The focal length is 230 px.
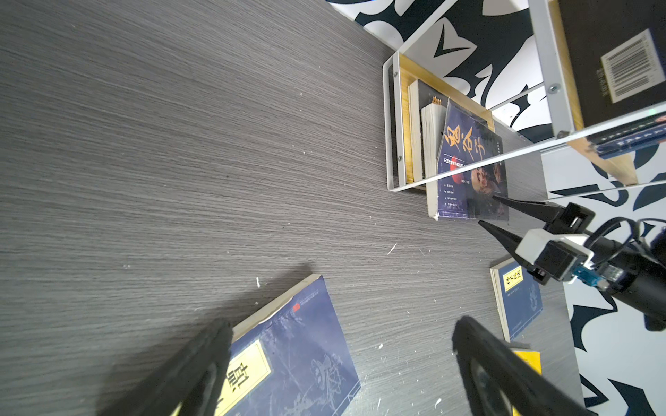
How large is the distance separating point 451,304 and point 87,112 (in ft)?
1.61

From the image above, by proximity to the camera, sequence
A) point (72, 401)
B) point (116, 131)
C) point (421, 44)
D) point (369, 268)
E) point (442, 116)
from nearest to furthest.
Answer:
point (72, 401) < point (116, 131) < point (369, 268) < point (442, 116) < point (421, 44)

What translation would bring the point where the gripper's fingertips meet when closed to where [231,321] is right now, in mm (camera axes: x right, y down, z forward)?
(-103, 56, 123)

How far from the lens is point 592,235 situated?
0.28 m

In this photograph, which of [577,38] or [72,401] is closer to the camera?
[72,401]

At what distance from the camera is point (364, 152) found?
339 mm

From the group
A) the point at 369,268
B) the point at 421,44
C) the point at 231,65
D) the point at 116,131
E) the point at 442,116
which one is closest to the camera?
the point at 116,131

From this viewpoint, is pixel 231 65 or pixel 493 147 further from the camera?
pixel 493 147

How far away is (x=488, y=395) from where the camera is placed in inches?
3.09

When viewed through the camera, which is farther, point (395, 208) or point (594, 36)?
point (395, 208)

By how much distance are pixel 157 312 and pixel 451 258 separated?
1.329 feet

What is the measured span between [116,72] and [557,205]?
496mm

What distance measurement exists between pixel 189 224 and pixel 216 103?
0.12m

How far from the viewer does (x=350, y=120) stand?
0.34m

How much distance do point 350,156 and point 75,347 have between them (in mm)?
296

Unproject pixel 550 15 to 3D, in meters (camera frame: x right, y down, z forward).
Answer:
(0.179, -0.148, 0.199)

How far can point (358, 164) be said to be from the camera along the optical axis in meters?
0.33

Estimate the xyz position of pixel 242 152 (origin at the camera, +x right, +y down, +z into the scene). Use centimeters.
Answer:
(-10.4, -4.6, 24.6)

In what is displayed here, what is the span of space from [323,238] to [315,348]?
0.11 m

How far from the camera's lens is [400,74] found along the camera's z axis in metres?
0.35

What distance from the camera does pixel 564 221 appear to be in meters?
0.29

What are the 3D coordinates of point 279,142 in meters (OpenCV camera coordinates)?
(-0.072, -0.062, 0.270)

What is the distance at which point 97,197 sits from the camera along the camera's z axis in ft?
0.59

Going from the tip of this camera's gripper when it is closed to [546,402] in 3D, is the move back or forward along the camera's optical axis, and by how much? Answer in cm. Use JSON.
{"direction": "back", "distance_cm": 3.7}

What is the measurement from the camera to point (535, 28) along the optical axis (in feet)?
0.66

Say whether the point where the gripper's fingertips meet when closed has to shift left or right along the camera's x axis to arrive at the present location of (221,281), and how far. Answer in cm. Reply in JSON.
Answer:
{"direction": "left", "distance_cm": 11.1}

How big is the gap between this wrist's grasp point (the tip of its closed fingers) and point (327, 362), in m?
0.19
